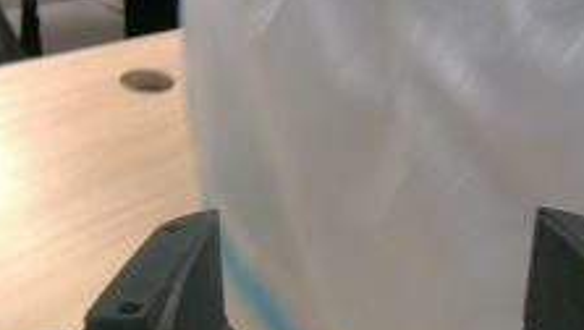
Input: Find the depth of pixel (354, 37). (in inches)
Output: 6.2 inches
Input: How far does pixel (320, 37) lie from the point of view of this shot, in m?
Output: 0.162 metres
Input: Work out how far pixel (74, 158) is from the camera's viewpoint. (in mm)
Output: 430 millimetres
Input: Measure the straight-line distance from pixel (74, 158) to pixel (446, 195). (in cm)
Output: 33.7 centimetres
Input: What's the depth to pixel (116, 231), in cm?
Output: 37.1 centimetres
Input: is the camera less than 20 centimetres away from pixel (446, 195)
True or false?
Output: True
